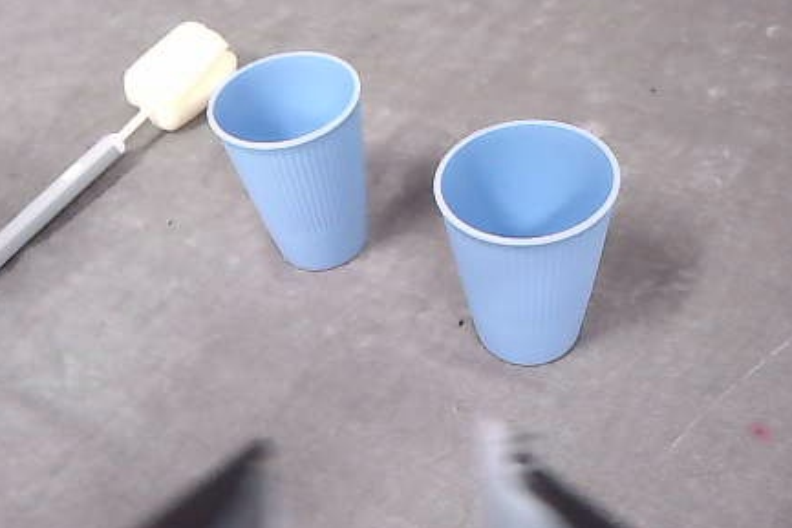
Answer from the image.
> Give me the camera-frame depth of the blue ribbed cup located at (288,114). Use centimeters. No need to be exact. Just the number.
48
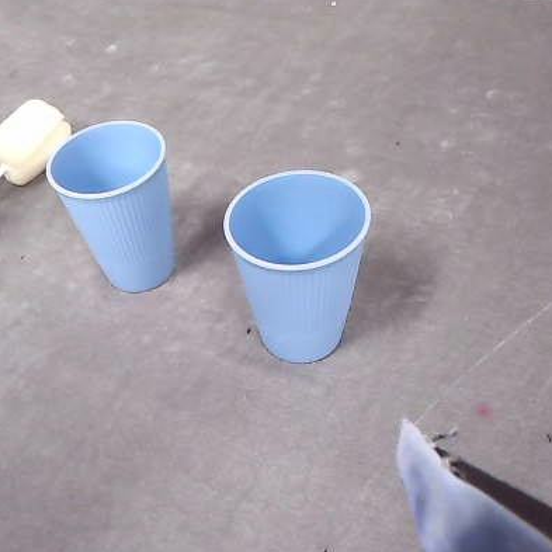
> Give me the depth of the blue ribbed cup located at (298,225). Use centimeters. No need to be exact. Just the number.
41
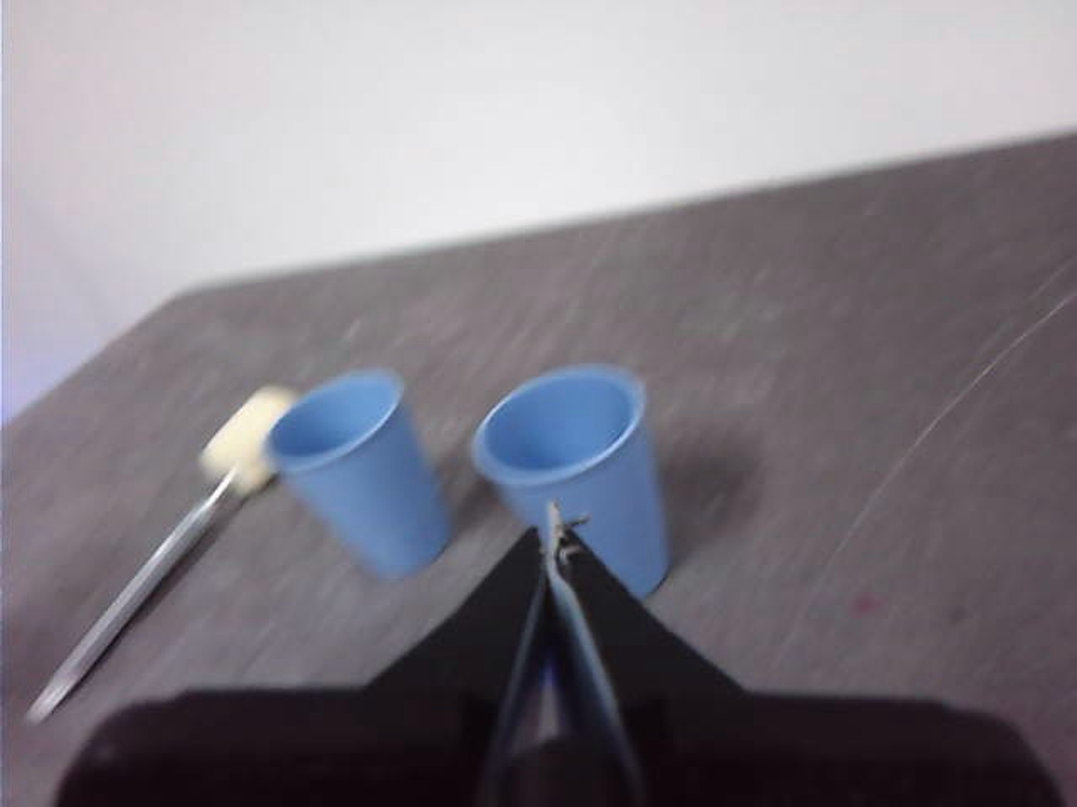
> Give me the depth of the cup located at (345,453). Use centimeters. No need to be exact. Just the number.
40
